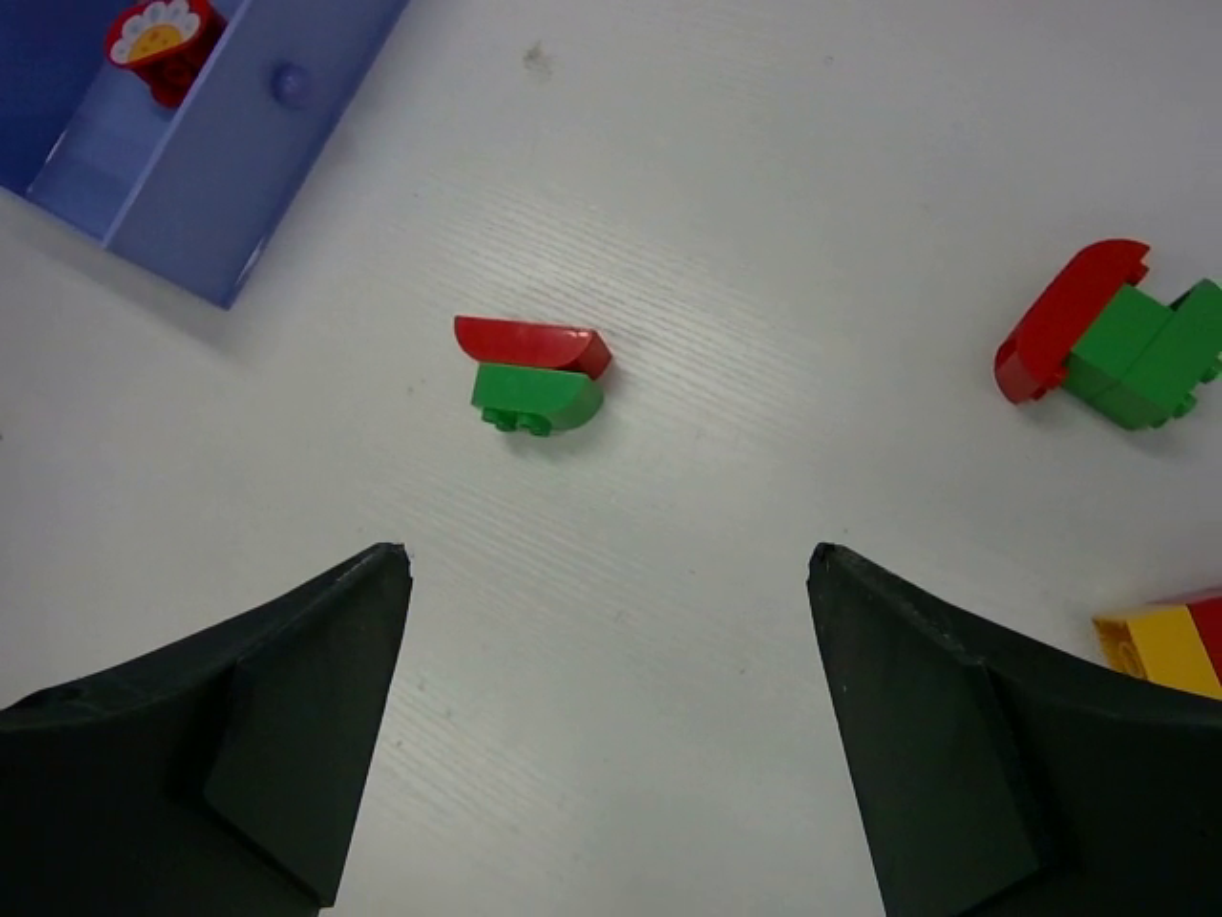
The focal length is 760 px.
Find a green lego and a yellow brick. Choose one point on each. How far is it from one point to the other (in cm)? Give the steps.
Green lego: pixel (541, 402), depth ≈ 30.4 cm
Yellow brick: pixel (1152, 644), depth ≈ 24.1 cm
Offset in the image plane ≈ 21.9 cm
Depth offset = 30.4 - 24.1 = 6.3 cm
Straight-line distance = √(offset in the image plane² + depth offset²) = √(21.9² + 6.3²) = 22.8 cm
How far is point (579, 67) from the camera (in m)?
0.365
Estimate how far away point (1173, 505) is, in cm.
27.3
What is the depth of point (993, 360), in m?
0.297
